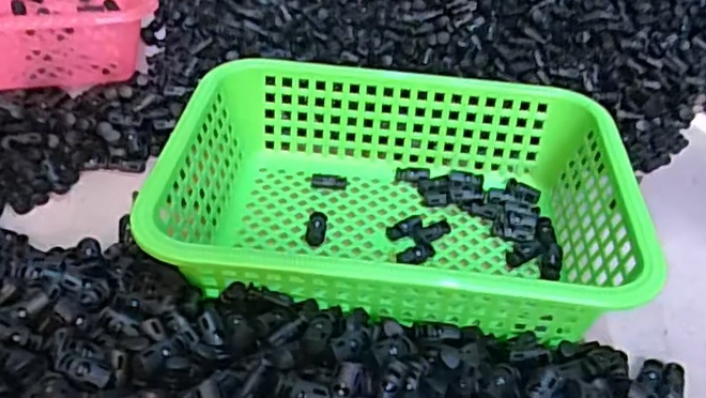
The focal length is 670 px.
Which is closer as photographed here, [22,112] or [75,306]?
[75,306]

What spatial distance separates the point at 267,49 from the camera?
2.112 feet

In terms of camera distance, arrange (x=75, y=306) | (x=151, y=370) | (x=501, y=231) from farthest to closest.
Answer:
(x=501, y=231) → (x=75, y=306) → (x=151, y=370)

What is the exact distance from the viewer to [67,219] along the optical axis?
494 millimetres

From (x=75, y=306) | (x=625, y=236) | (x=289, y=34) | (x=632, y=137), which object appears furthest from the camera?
(x=289, y=34)

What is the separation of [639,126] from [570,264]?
215 millimetres

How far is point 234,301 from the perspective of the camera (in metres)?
0.381

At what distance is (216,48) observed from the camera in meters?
0.640

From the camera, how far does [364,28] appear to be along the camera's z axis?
0.689 meters

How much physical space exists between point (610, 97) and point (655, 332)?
263 mm

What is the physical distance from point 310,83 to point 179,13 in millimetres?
278

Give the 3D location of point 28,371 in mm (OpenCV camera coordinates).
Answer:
(-157, 84, 324)

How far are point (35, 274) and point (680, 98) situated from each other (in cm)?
57.6

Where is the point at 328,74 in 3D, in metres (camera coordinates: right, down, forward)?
(-0.019, -0.097, 0.521)

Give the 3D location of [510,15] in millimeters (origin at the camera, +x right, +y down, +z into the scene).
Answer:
(159, -184, 673)

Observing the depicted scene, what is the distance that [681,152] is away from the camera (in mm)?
598

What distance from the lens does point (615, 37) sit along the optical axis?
664 mm

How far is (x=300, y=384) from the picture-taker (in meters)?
0.314

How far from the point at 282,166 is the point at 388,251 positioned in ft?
0.427

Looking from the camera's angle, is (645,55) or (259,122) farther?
(645,55)

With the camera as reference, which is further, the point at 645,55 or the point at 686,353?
the point at 645,55

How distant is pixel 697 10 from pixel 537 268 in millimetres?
418

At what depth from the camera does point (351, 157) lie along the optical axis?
54.6cm
